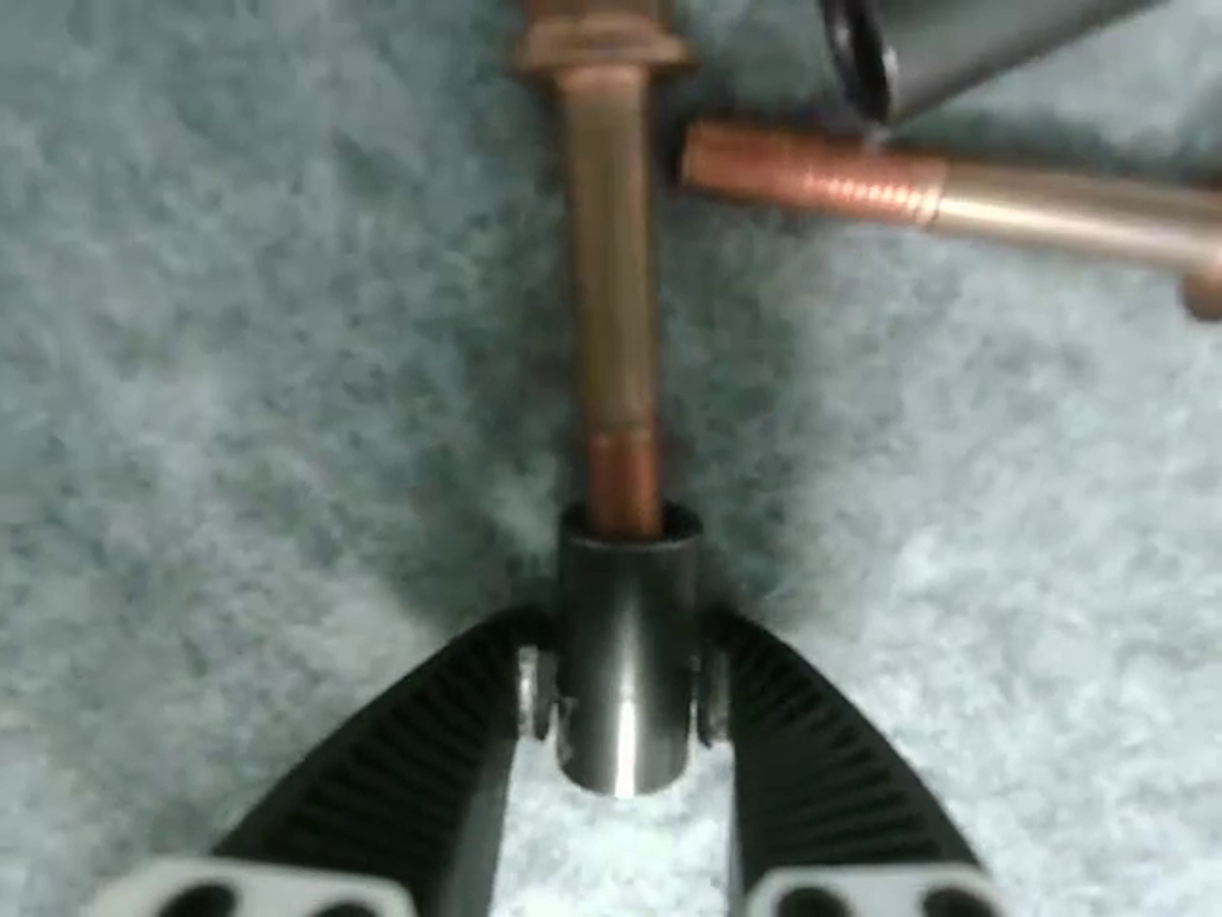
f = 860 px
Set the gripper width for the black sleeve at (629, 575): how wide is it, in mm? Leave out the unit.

18

